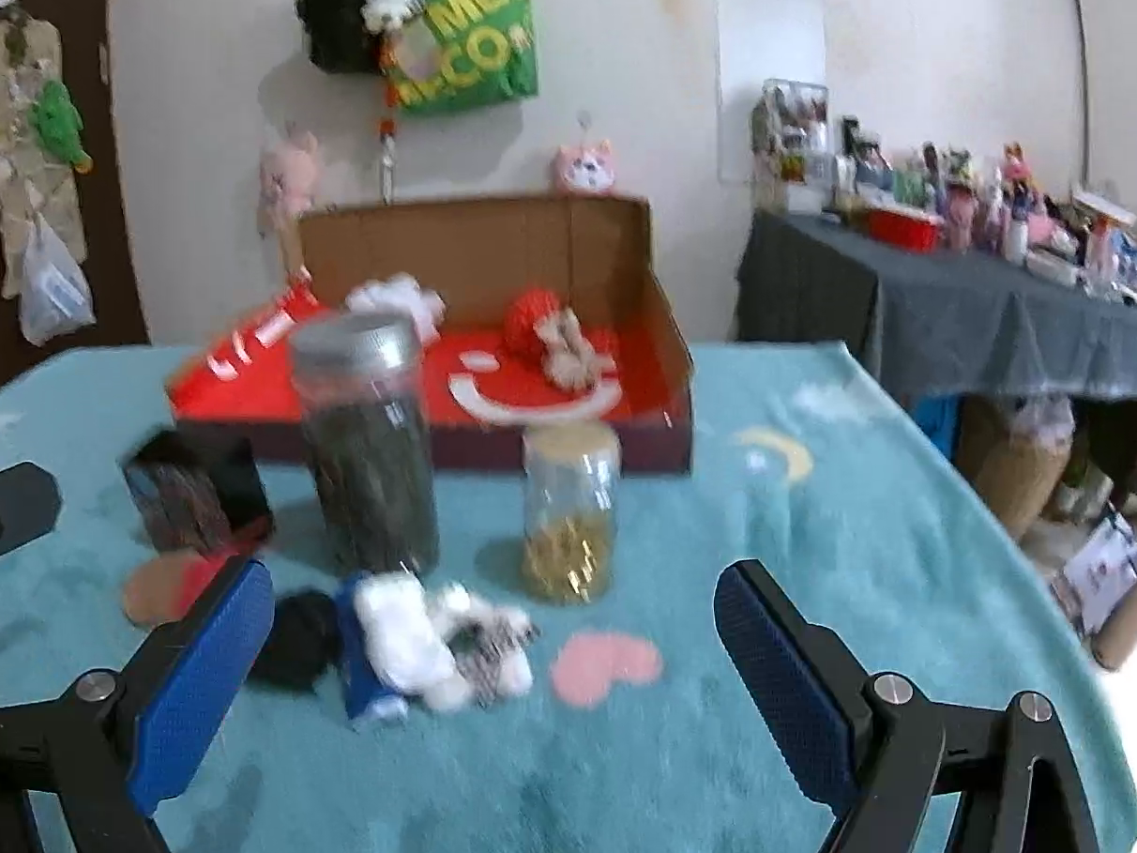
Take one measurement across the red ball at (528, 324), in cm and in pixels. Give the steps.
Real span ≈ 6.6 cm
Edge pixels: (516, 358), (542, 289)
Apparent span = √((542 - 516)² + (358 - 289)²) = 74 px
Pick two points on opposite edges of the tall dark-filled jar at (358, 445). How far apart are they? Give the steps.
Real span ≈ 5.4 cm
Edge pixels: (307, 451), (429, 439)
Apparent span = √((429 - 307)² + (451 - 439)²) = 123 px
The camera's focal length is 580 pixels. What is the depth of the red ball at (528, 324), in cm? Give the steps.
Distance from the camera = focal length · real span / apparent span = 580 · 6.6 / 74 = 51.7 cm
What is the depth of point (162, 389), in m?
0.52
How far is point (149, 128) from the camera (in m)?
1.39
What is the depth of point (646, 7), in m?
1.10
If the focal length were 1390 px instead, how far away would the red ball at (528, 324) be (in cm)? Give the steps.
Distance from the camera = focal length · real span / apparent span = 1390 · 6.6 / 74 = 124.0 cm
